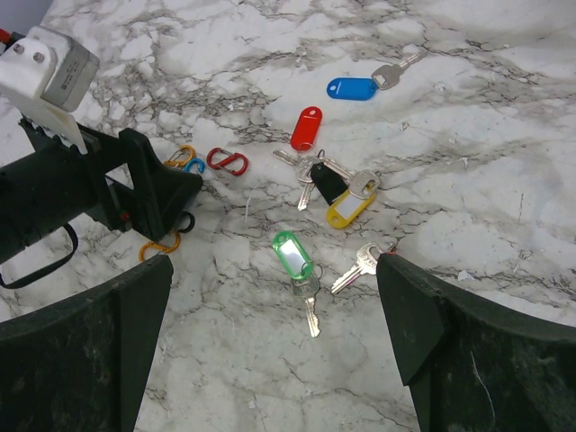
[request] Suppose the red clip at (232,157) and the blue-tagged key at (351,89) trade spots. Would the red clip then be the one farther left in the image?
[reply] No.
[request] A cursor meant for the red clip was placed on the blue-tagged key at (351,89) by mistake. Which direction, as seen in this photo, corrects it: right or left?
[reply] Left.
